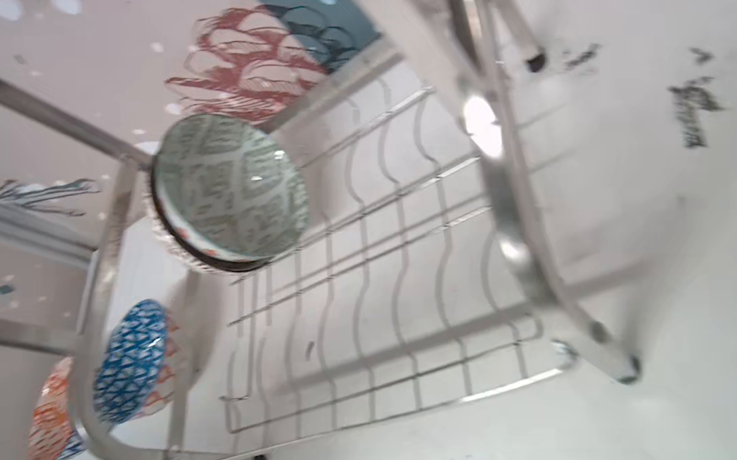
The distance from the camera to the grey-green patterned bowl near <229, 193> is sixteen inches.
Between the surface at <122, 332> and the surface at <735, 81>, the one lying at greater depth is the surface at <122, 332>.
The range offset of the surface at <549, 93> beyond the surface at <702, 341> is five inches.
